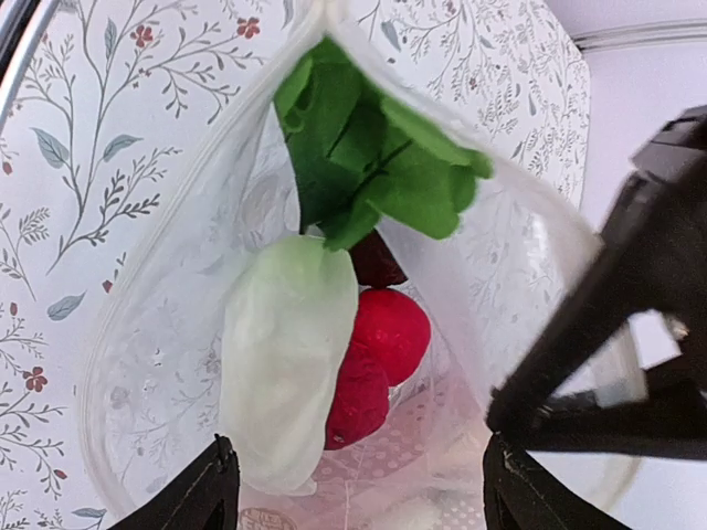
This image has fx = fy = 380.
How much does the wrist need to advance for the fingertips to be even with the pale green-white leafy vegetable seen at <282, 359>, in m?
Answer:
0.048 m.
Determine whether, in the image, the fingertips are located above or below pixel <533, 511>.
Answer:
Above.
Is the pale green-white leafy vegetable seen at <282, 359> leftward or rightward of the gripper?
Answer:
Left.
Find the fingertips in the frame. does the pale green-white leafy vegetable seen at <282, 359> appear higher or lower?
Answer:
Higher.
